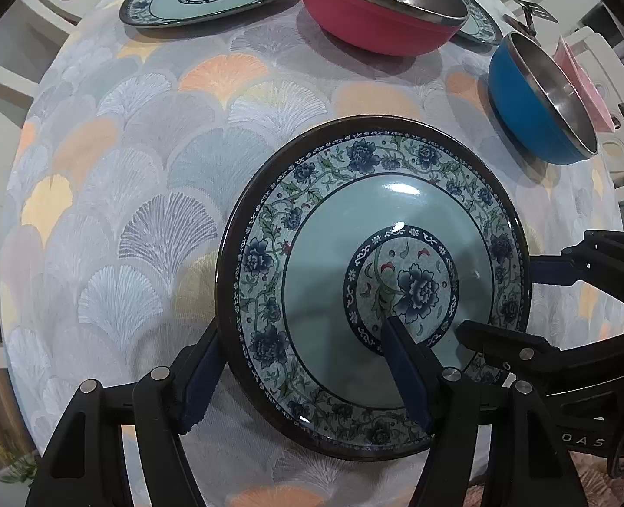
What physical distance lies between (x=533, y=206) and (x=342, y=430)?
0.202 metres

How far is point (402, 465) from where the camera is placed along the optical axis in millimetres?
108

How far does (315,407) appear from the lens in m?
0.101

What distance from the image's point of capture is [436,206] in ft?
0.397

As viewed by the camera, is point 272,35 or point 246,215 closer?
point 246,215

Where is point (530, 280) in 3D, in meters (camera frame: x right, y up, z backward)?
(0.130, -0.016, -0.118)

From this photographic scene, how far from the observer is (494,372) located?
0.116 metres

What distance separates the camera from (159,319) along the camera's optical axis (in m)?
0.107

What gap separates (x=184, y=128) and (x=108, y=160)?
48 mm

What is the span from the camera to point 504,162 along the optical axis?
5.99 inches

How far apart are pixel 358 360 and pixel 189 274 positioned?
3.34 inches

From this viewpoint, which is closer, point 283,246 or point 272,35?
point 283,246

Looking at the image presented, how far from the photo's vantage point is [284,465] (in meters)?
0.103

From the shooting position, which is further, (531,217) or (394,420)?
(531,217)

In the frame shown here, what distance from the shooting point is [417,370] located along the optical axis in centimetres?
7.6

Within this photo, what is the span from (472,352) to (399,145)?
11.3 cm

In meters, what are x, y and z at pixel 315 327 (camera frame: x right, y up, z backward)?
(0.001, -0.031, -0.109)

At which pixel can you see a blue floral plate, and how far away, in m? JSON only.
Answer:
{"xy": [330, 231], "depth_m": 0.113}

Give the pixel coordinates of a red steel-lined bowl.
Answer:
[378, 18]
